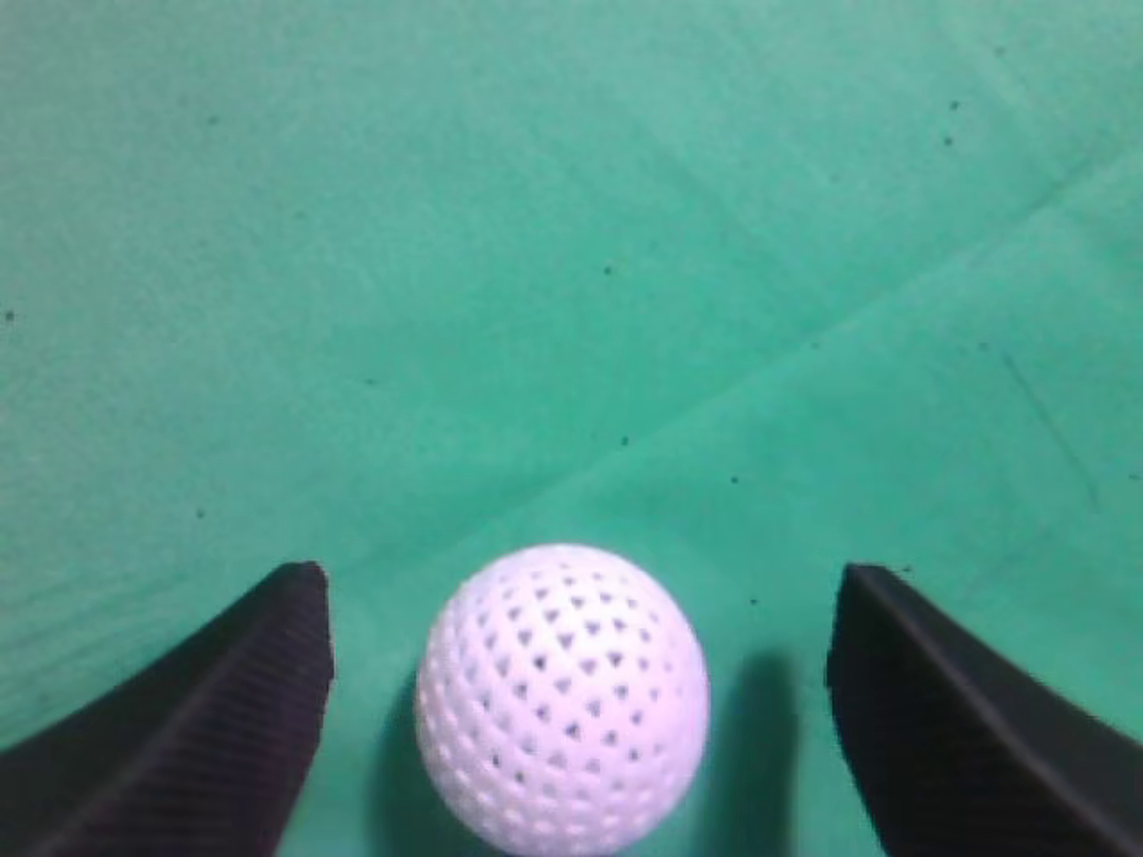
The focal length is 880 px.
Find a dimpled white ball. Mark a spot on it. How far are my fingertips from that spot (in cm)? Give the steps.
Where the fingertips would meet: at (588, 630), depth ≈ 12.0 cm
Dimpled white ball: at (565, 688), depth ≈ 10.5 cm
Forward = object depth - fingertip depth = 10.5 - 12.0 = -1.5 cm
Right of the fingertips ≈ -0.3 cm
Down from the fingertips ≈ 0.3 cm
Distance = √(forward² + right² + down²) = √((-1.5)² + (-0.3)² + 0.3²) = 1.6 cm
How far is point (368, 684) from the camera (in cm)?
14.2
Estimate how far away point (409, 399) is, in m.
0.144
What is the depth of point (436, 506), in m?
0.144
